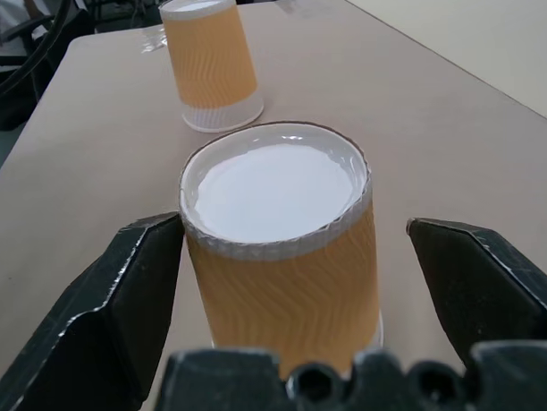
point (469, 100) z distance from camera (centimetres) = 26.7
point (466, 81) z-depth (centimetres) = 28.9
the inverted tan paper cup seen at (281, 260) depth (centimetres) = 7.8
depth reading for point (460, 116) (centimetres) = 25.2
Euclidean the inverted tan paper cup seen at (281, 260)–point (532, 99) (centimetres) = 27.3
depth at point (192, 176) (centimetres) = 10.0
